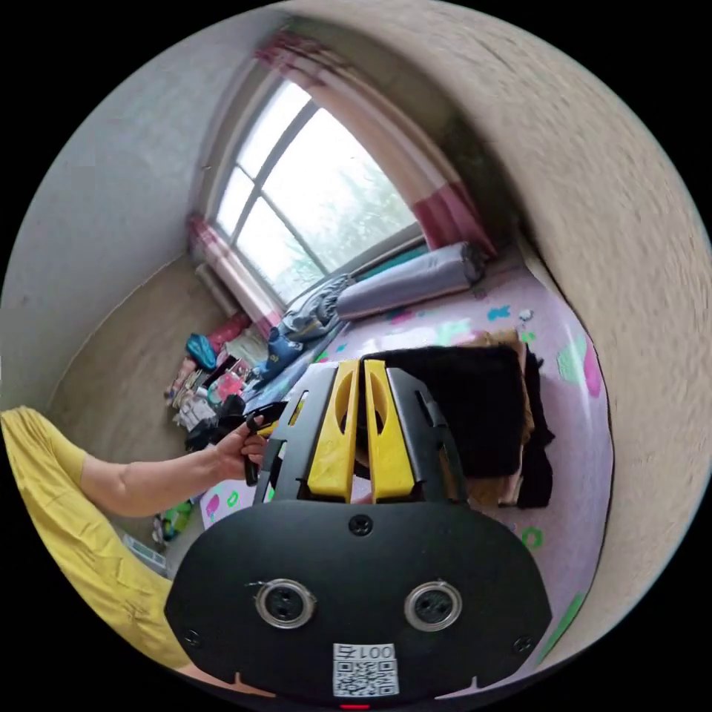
[request] How far is the spot at pixel <409, 285> from where the picture was taken? Roughly is fine.
[reply] 4 feet.
[request] Estimate the extra distance from the camera to the spot at pixel <348, 242> compared with the spot at pixel <263, 397>. Roughly is fine.
[reply] 1 foot.
[request] From this vantage point, how far off is the spot at pixel <268, 304>? Roughly is fine.
[reply] 9 feet.
[request] Judging by depth only, is the spot at pixel <393, 292> nearer to the viewer than the spot at pixel <232, 325>?
[reply] Yes.
